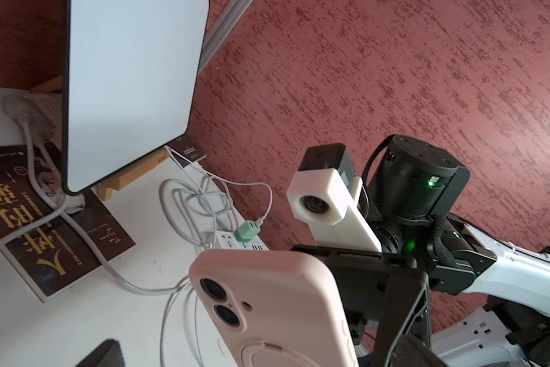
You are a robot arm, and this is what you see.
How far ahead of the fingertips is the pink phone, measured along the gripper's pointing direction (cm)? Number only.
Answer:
3.4
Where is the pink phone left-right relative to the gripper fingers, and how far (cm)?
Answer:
0.5 to the right
